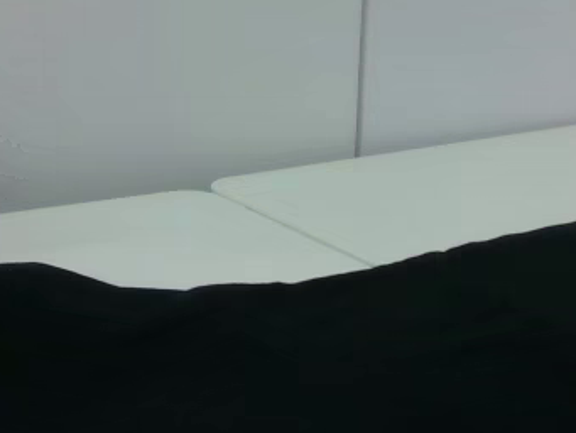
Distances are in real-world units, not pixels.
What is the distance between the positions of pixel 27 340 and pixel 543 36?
0.72 m

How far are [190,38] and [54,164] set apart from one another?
155 mm

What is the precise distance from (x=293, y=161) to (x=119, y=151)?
0.568 feet

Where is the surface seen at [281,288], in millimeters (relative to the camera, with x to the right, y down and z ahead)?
(-4, 43, 607)

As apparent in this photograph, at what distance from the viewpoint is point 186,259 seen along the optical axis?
0.67 meters

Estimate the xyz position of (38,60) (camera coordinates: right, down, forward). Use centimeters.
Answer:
(-19.7, -12.3, 79.8)

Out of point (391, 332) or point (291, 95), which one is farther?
point (291, 95)

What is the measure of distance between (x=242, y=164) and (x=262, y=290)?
1.086 ft

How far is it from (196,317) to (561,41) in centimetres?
66.5

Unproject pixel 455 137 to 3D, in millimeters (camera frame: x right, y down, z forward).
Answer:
(170, -80, 1043)

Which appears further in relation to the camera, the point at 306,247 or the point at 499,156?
the point at 499,156

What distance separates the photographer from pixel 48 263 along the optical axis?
0.65 m

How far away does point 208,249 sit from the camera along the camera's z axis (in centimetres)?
69.0

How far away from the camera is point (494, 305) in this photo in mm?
598

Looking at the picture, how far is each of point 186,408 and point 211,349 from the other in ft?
0.21

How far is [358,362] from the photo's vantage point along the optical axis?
1.688 feet

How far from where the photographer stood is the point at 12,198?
2.695ft

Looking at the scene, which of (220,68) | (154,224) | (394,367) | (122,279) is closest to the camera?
(394,367)

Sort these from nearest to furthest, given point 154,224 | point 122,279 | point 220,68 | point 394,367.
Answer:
1. point 394,367
2. point 122,279
3. point 154,224
4. point 220,68

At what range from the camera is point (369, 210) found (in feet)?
2.59

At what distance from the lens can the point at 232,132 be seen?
0.91 metres

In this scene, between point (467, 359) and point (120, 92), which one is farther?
point (120, 92)

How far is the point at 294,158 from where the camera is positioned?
0.95 meters
